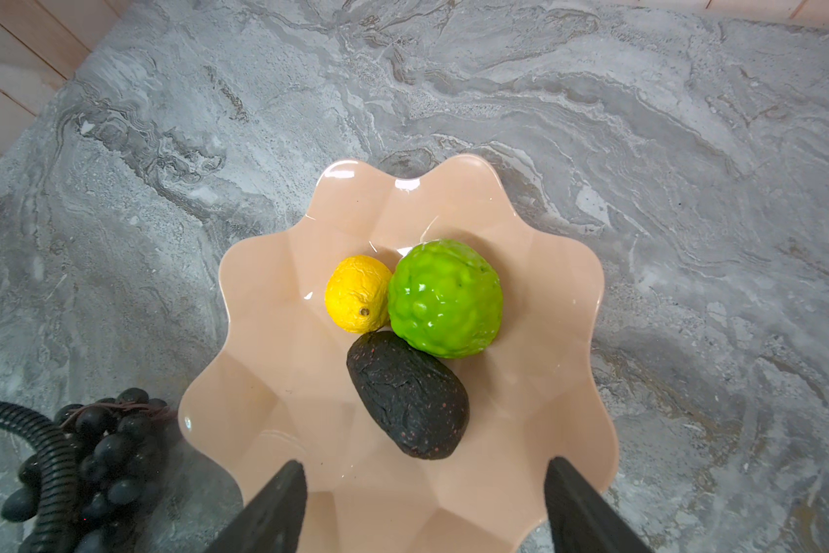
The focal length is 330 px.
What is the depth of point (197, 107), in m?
0.387
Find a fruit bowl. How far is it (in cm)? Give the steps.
Position in the image: (411, 523)
Edges: (190, 385), (590, 366)
Apparent size = √((590 - 190)² + (385 - 366)²) = 400 px
Physical size ≈ 23.6 cm
Distance from the camera = focal length · physical size / apparent size = 330 · 23.6 / 400 = 19.5 cm
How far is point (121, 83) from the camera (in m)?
0.429
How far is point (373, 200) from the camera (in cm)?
24.7
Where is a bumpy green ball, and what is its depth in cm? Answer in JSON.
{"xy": [447, 300], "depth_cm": 17.7}
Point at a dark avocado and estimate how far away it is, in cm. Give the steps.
Position in the image: (414, 396)
Edges: (360, 337), (457, 444)
Apparent size = √((457 - 360)² + (444 - 337)²) = 144 px
Physical size ≈ 8.5 cm
Distance from the camera = focal length · physical size / apparent size = 330 · 8.5 / 144 = 19.5 cm
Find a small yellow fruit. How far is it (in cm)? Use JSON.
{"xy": [355, 296], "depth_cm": 20.5}
